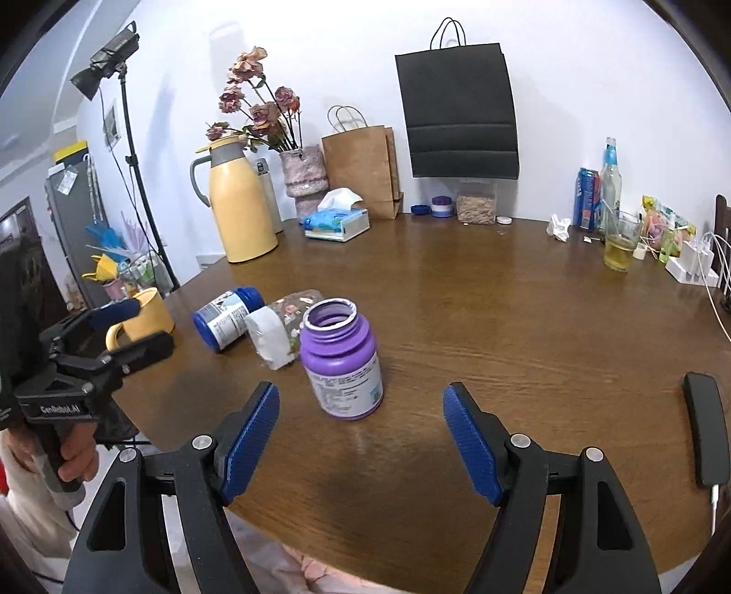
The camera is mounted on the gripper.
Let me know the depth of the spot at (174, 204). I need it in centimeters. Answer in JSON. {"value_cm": 117.7}
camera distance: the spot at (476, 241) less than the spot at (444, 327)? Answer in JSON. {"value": false}
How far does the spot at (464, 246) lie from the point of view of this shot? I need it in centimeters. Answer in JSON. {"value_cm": 51.8}
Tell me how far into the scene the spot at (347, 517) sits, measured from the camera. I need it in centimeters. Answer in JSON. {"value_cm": 16.4}
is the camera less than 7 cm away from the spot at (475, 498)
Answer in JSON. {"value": false}
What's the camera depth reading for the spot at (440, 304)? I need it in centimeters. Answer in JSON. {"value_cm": 36.8}
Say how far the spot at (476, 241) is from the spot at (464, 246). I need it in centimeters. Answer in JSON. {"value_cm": 4.2}
